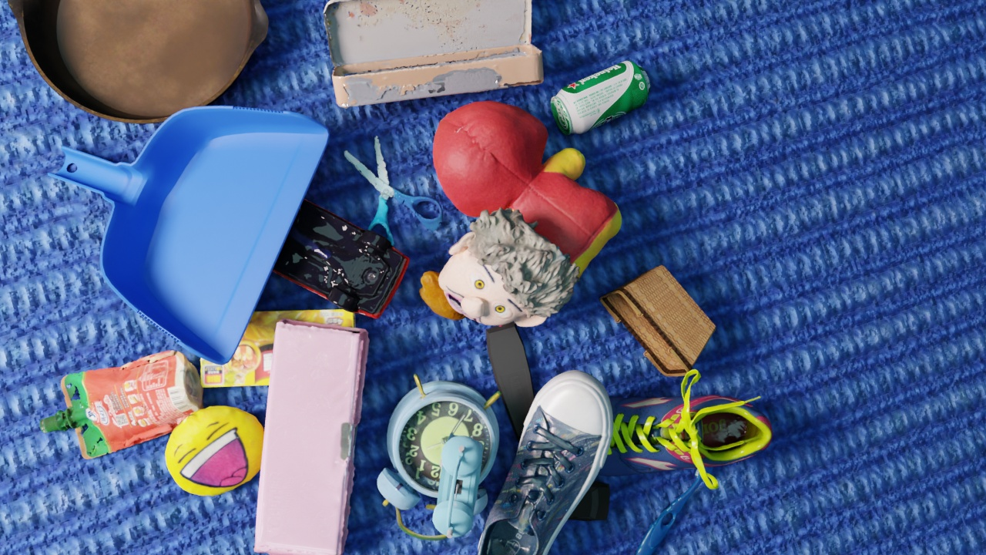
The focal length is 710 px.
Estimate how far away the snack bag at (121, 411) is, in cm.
69.7
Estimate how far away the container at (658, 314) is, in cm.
74.9
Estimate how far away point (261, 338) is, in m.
0.709
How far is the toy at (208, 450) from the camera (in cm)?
69.4
